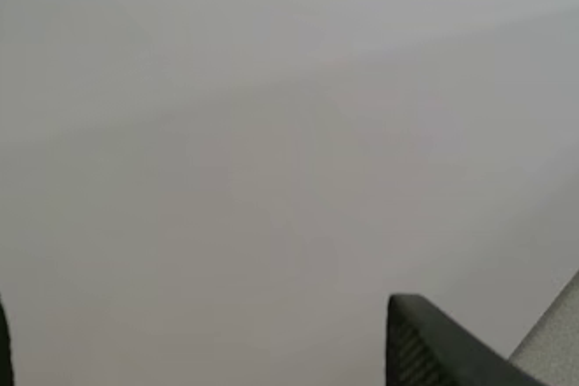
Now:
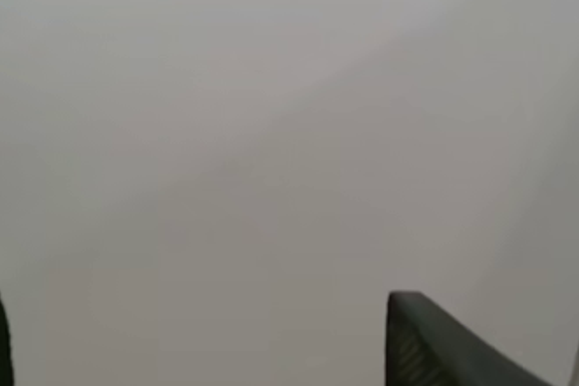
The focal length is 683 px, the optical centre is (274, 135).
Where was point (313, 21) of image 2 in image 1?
out of view
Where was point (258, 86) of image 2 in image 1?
[263, 48]
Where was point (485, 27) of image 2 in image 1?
[534, 58]
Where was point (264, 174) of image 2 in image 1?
[236, 143]
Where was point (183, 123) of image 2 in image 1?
[163, 63]
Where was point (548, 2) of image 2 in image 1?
out of view
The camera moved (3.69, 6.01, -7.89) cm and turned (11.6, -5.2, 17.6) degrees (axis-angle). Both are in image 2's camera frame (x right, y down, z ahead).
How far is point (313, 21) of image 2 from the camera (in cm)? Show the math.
In image 1: out of view, so can't triangulate
Estimated depth ≈ 46.1 cm
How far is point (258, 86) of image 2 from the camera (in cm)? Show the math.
In image 1: (263, 48)
Lens distortion: small
Without the rotation = (263, 48) rotated by (-11.6, 5.2, -17.6) degrees = (320, 183)
Disparity in y = 183 − 86 = 97 px
Pixels from centre = 183 − 135 = 48 px
Depth = (focal length × move down − pixels from centre × move ahead) ÷ disparity = (683 × 6.01 − 48 × (-7.89)) ÷ 97 = (4104.83 − (-378.72)) ÷ 97 = 4483.55 ÷ 97 = 46.2 cm
